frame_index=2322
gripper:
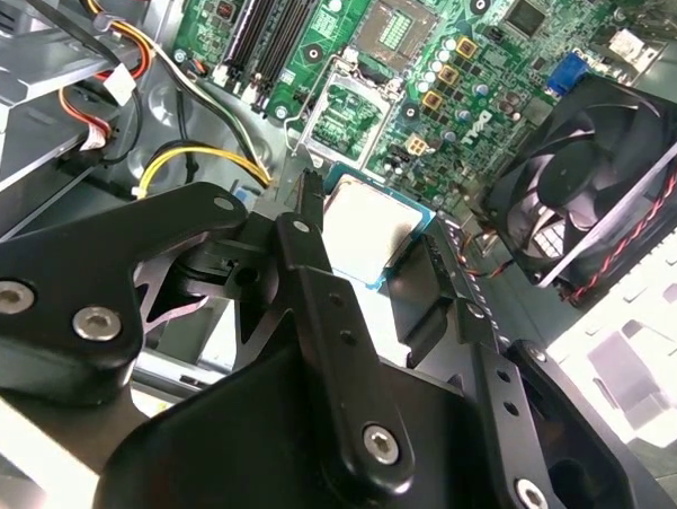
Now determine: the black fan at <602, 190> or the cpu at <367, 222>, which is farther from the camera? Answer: The black fan.
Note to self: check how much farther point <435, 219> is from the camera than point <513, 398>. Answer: The gap is 0.067 m.
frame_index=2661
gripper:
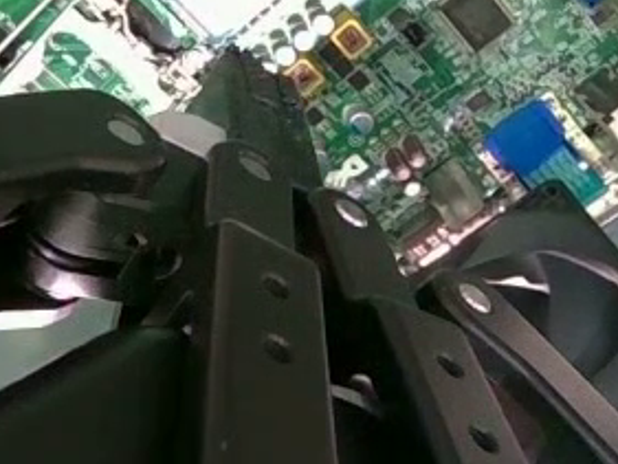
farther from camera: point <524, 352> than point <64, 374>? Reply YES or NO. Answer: YES
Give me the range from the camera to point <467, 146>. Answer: It's 0.301 m away.
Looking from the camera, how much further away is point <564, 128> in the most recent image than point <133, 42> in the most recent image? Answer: About 0.042 m further away.
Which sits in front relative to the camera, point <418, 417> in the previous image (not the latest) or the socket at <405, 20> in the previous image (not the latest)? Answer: That's point <418, 417> in the previous image (not the latest).
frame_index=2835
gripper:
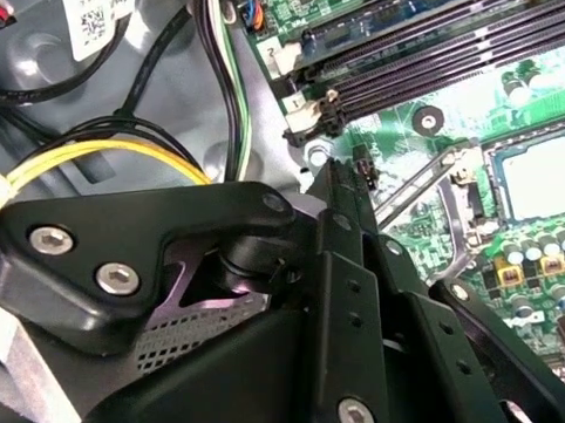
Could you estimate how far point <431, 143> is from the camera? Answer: I'd say 0.176 m.
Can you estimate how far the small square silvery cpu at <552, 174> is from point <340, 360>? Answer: About 0.139 m.
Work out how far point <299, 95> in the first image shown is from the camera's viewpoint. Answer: I'd say 0.293 m.
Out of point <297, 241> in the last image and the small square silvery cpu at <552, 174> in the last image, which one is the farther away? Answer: The small square silvery cpu at <552, 174> in the last image is further away.
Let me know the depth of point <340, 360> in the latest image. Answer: Depth: 0.071 m.
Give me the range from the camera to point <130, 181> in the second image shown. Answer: Looks like 0.107 m.
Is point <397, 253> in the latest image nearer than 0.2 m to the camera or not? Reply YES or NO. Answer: YES
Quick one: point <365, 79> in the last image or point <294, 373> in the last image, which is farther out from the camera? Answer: Point <365, 79> in the last image is deeper.
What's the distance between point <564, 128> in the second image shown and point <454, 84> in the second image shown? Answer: I'd say 0.040 m.
